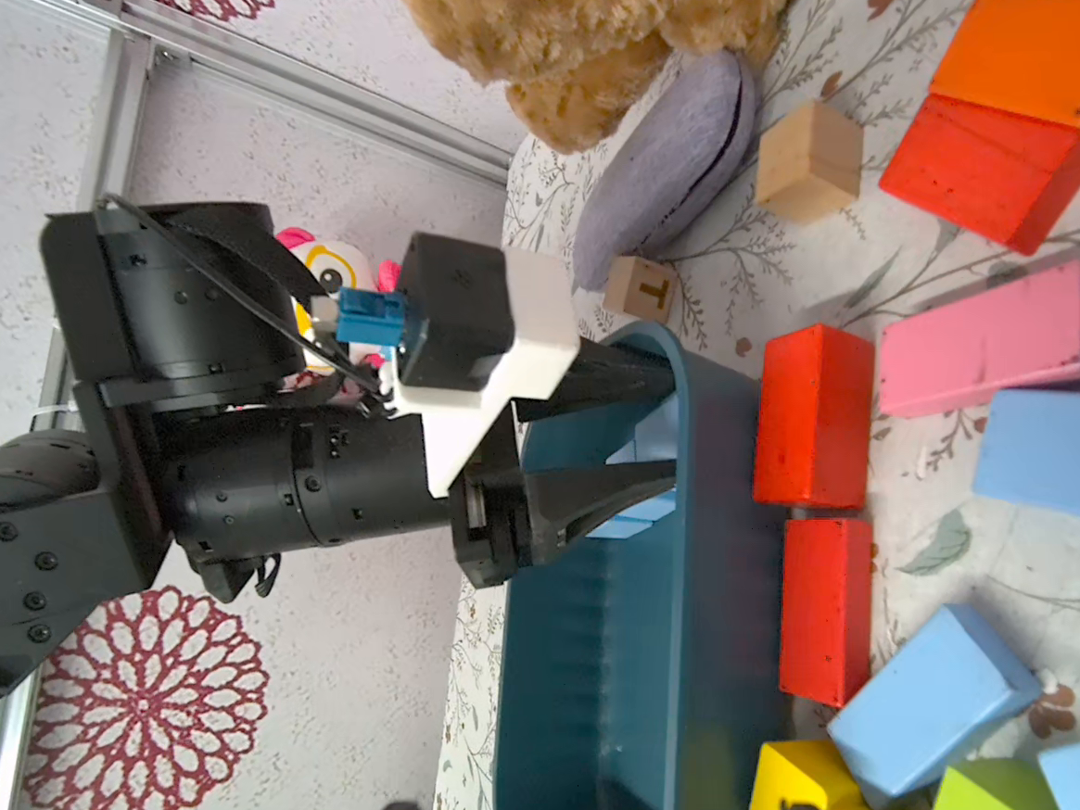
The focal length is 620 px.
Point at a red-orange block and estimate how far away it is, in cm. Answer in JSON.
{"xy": [814, 420], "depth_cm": 22.0}
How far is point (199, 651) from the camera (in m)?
0.623
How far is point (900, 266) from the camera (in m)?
0.230
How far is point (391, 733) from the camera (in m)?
0.704
